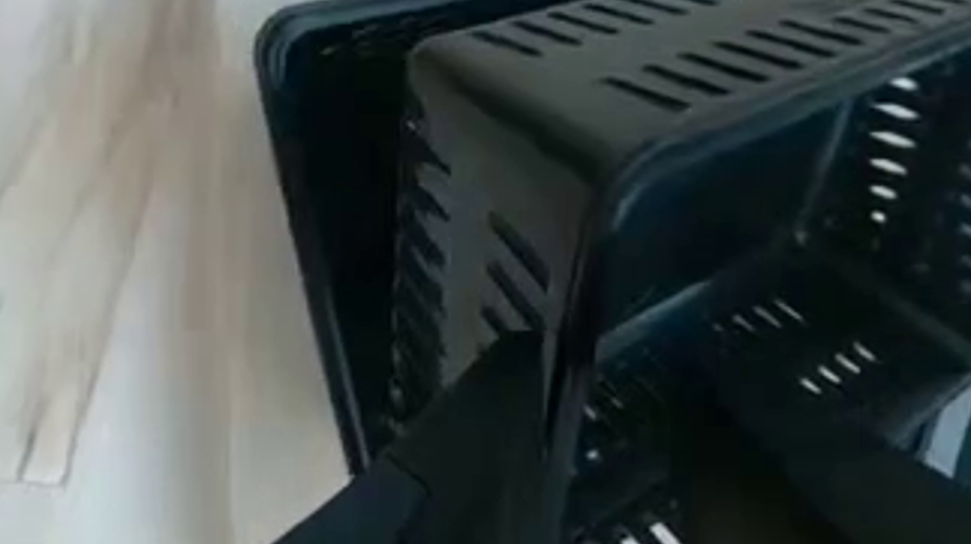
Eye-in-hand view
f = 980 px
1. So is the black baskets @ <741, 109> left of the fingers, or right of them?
right
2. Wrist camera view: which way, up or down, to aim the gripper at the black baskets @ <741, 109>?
up
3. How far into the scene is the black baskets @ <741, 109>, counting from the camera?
11.1 centimetres
